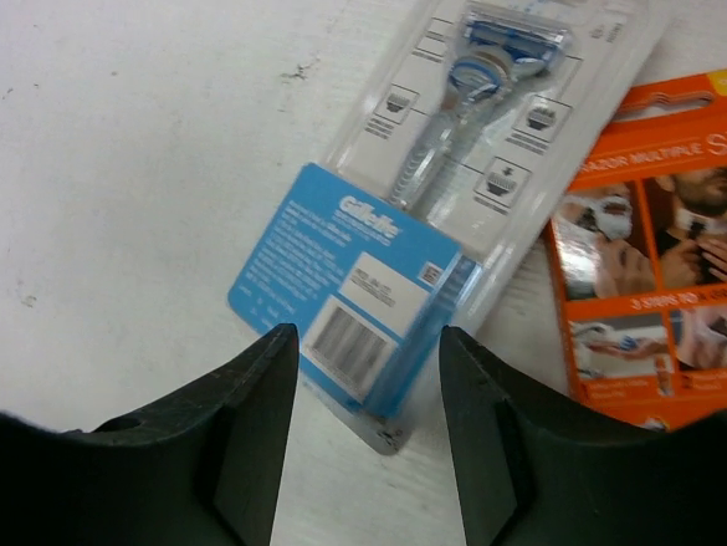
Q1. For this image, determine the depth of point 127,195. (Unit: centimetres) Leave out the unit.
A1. 25

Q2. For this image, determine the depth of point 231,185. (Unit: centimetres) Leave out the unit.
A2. 24

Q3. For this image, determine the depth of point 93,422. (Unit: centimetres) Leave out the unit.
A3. 25

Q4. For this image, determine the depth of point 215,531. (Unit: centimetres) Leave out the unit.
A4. 8

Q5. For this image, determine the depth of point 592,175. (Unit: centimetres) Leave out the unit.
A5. 17

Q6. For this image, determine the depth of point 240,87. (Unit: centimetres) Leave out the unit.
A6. 24

